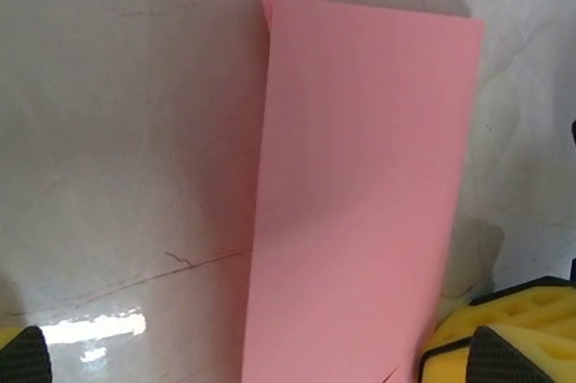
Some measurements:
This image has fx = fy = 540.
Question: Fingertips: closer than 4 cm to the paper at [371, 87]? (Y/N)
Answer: N

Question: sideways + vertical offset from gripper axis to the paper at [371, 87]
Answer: 3.0 cm to the right / 2.7 cm up

